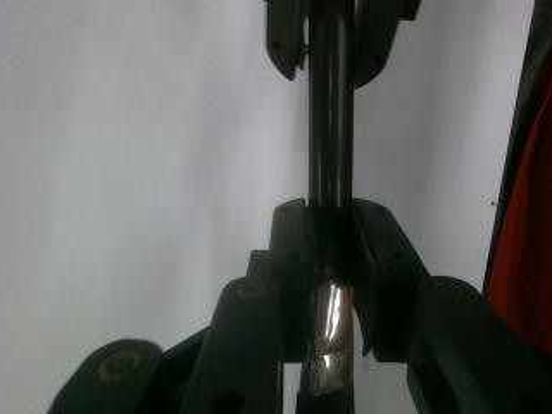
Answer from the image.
> Of the surface at column 178, row 376 and the pen seen at column 330, row 130, which lies nearer to the camera?
The surface at column 178, row 376.
> between the surface at column 342, row 37 and the surface at column 11, row 309 which is further from camera
The surface at column 11, row 309.
> what depth is the surface at column 423, row 28 at
Report lengths in mm. No need to be exact. Don't use digits.
One hundred sixty-two millimetres.
> Guess how far the surface at column 66, row 245 is from the lens. Report lengths in mm. No need to be exact. Don't use digits.
One hundred forty-seven millimetres.
> Depth reading at the surface at column 414, row 102 in mm? No need to be exact. Don't use digits.
One hundred sixty-one millimetres.
